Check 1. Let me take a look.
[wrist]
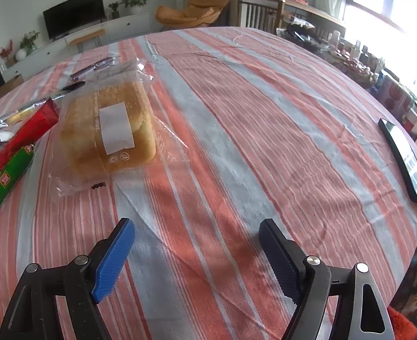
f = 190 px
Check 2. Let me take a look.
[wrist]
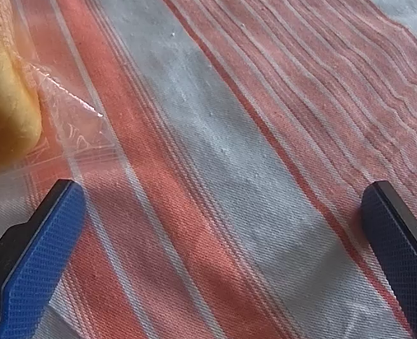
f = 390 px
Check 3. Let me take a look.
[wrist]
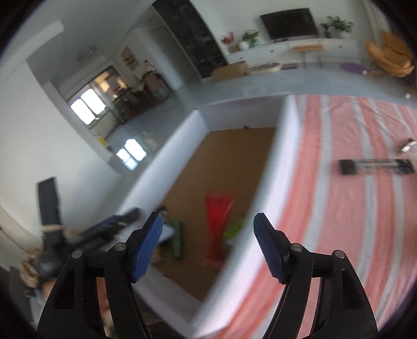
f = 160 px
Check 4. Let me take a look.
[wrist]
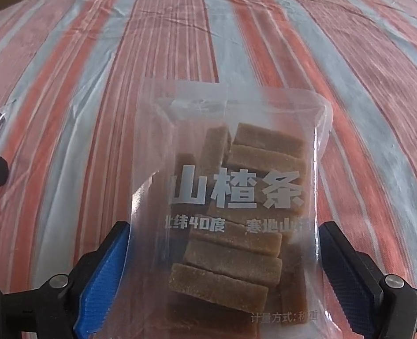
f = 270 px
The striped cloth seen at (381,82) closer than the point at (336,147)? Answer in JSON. {"value": false}
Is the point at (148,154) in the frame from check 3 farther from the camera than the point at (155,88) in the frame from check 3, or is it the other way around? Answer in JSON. {"value": "point at (155,88) in the frame from check 3"}
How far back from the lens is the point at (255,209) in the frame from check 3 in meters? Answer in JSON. {"value_m": 0.208}
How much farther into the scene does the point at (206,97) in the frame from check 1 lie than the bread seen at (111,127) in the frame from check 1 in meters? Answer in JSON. {"value_m": 0.111}
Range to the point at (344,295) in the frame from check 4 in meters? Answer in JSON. {"value_m": 0.081}
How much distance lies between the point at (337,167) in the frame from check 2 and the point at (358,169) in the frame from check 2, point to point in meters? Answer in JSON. {"value_m": 0.008}
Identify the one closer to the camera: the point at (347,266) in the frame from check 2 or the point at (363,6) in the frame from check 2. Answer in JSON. {"value": "point at (347,266) in the frame from check 2"}
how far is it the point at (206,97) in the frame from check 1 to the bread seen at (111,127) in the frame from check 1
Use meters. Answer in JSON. {"value_m": 0.145}
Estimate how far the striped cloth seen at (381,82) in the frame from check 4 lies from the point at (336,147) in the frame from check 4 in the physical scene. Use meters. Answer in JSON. {"value_m": 0.099}
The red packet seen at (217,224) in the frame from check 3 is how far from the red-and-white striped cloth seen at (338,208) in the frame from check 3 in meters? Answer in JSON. {"value_m": 0.249}
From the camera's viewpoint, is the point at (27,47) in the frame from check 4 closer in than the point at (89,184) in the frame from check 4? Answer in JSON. {"value": false}
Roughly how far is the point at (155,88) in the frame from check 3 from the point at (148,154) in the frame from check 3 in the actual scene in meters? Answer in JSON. {"value_m": 2.263}
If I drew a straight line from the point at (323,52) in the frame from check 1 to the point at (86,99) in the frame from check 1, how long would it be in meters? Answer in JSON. {"value_m": 0.840}
